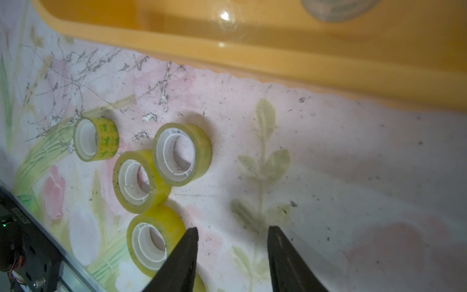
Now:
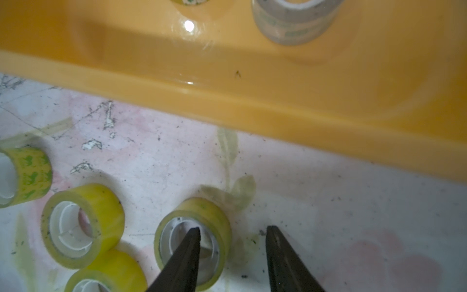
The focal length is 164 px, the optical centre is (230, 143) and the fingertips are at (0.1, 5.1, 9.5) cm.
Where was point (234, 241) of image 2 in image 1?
[265, 209]
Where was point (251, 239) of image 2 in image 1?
[282, 208]
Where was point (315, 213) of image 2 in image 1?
[349, 190]
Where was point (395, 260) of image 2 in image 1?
[437, 246]
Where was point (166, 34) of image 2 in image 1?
[215, 19]
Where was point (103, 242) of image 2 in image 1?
[157, 196]
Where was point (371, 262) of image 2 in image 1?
[408, 245]
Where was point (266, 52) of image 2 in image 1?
[310, 30]
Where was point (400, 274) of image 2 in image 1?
[442, 261]
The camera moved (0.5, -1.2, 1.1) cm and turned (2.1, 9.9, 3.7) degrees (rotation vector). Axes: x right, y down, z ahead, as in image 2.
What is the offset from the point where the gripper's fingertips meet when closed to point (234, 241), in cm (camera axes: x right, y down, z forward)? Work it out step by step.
Same point in image 1: (265, 209)
Lens distortion: small
With the camera's turn undone = (265, 209) rotated by (-2.1, -9.9, -3.7) degrees = (241, 213)
Disparity in y = 213 − 241 = -28 px
Pixels from centre = 213 − 143 = 70 px
Depth = (focal length × move down − pixels from centre × move ahead) / disparity = (164 × (-1.2) − 70 × 1.1) / (-28) = (-196.8 − 77) / (-28) = -273.8 / (-28) = 9.8 cm
Right of the camera ≈ 0.2 cm
Down from the camera ≈ 5.4 cm
Offset = (right, down, depth) − fingertips = (0.2, 5.4, 9.8) − (0.1, 5.1, 9.5) = (0.1, 0.3, 0.3) cm
Would closing now pinch that exact spot? yes
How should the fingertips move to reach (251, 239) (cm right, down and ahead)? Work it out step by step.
Same point in image 1: (282, 208)
Lens distortion: small
With the camera's turn undone = (282, 208) rotated by (-2.1, -9.9, -3.7) degrees = (257, 210)
Disparity in y = 210 − 239 = -29 px
Pixels from centre = 210 − 143 = 67 px
Depth = (focal length × move down − pixels from centre × move ahead) / disparity = (164 × (-1.2) − 67 × 1.1) / (-29) = (-196.8 − 73.7) / (-29) = -270.5 / (-29) = 9.3 cm
Right of the camera ≈ 1.2 cm
Down from the camera ≈ 5.1 cm
Offset = (right, down, depth) − fingertips = (1.2, 5.1, 9.3) − (0.1, 5.1, 9.5) = (1.1, 0.0, -0.2) cm
Would closing now pinch that exact spot? yes
